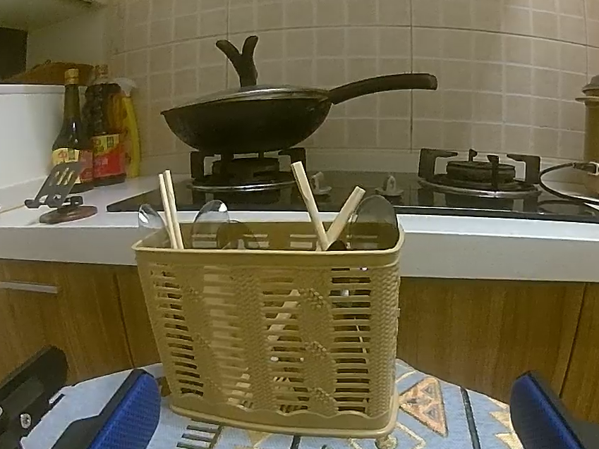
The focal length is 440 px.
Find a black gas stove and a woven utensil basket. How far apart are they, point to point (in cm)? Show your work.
Black gas stove: at (451, 183), depth ~ 71.1 cm
Woven utensil basket: at (279, 336), depth ~ 28.5 cm
Difference in the image plane ~ 29.3 cm
Depth difference = 71.1 - 28.5 = 42.6 cm
Total distance = sqrt(difference in the image plane**2 + depth difference**2) = sqrt(29.3**2 + 42.6**2) = 51.7 cm
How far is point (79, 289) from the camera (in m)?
0.538
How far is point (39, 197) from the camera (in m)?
0.523
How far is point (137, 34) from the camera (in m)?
0.982
